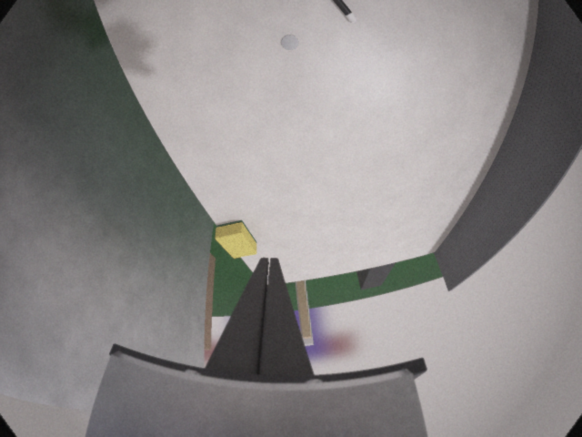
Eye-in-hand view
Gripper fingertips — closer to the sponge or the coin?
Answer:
coin
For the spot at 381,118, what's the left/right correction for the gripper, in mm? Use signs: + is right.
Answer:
+165
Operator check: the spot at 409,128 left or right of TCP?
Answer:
right
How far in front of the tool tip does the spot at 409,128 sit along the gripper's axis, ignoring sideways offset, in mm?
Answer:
280
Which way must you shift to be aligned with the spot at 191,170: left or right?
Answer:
left
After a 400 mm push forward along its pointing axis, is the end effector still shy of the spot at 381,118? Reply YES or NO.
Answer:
NO.
